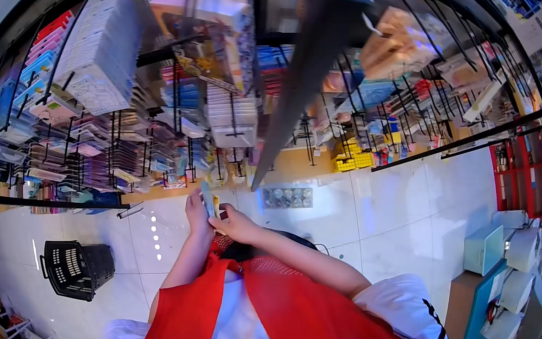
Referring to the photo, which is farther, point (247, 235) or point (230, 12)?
point (247, 235)

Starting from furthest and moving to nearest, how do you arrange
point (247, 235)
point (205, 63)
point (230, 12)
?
point (247, 235), point (205, 63), point (230, 12)

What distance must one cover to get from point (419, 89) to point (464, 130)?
0.45m

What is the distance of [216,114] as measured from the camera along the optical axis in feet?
1.34

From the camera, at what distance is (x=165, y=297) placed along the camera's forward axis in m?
0.25

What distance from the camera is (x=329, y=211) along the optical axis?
181.4 centimetres

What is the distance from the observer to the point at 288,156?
1.35 m

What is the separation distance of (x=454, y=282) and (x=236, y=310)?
233.6 centimetres

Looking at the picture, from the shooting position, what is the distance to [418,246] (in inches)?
55.93

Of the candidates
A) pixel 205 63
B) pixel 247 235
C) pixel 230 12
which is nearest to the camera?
pixel 230 12

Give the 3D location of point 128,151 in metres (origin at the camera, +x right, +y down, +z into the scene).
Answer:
(-0.540, -0.073, 0.702)

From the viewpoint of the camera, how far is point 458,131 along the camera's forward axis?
0.69 meters

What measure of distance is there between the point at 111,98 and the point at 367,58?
442mm

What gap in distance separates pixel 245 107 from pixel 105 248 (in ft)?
3.99

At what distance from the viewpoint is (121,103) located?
0.846ft

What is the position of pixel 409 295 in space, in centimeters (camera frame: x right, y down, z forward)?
(18.7, 16.5, 21.2)

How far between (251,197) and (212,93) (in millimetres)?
952

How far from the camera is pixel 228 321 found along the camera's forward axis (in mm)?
206

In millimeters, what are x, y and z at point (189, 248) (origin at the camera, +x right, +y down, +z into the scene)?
(-159, 153, 384)

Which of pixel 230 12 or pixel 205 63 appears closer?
pixel 230 12

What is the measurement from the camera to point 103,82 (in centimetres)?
20.6

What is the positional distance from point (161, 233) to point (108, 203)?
2.18 metres
